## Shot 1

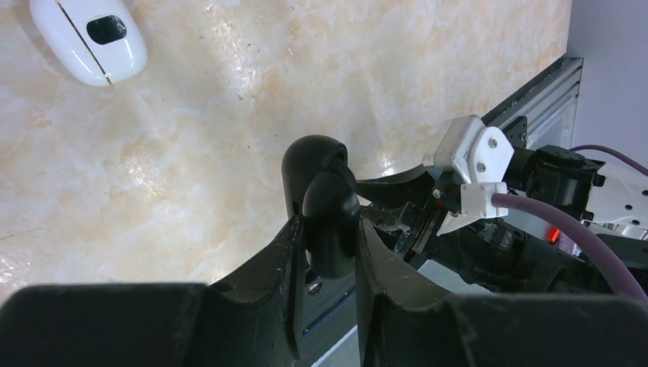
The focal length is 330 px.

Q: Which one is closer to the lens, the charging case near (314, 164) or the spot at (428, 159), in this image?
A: Depth-wise, of the charging case near (314, 164) and the spot at (428, 159), the nearer is the charging case near (314, 164).
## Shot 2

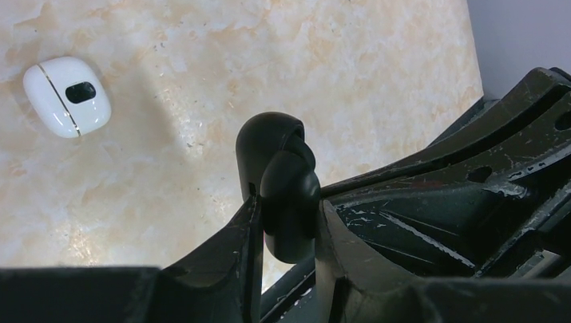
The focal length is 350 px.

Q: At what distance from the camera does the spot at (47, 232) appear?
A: Looking through the camera, the spot at (47, 232) is about 250 mm away.
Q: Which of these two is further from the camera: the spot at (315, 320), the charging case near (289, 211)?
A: Of the spot at (315, 320) and the charging case near (289, 211), the one farther from the camera is the spot at (315, 320).
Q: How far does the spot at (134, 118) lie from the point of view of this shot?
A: Along the camera's viewing axis, the spot at (134, 118) is 283 mm out.
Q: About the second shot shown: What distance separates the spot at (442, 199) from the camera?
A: From the lens, the spot at (442, 199) is about 148 mm away.
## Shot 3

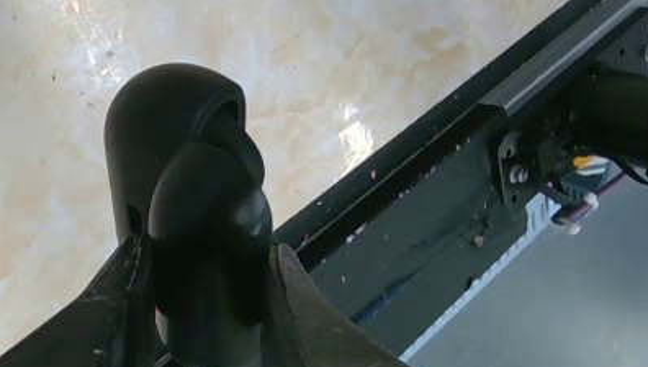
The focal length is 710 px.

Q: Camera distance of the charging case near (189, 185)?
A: The charging case near (189, 185) has a depth from the camera of 119 mm.
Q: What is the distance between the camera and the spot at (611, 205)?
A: The depth at the spot at (611, 205) is 658 mm.
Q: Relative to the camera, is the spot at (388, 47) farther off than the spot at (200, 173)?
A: Yes
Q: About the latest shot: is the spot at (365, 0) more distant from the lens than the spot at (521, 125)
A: No
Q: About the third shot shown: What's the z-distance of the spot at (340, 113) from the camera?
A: The depth of the spot at (340, 113) is 391 mm.
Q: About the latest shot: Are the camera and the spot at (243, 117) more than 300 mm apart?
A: No
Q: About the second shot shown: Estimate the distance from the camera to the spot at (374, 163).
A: Seen from the camera, the spot at (374, 163) lies at a depth of 473 mm.
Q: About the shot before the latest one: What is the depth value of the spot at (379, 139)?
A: Measured from the camera, the spot at (379, 139) is 479 mm away.
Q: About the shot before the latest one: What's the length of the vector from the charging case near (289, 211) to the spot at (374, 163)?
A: Straight-line distance, the charging case near (289, 211) to the spot at (374, 163): 369 mm.
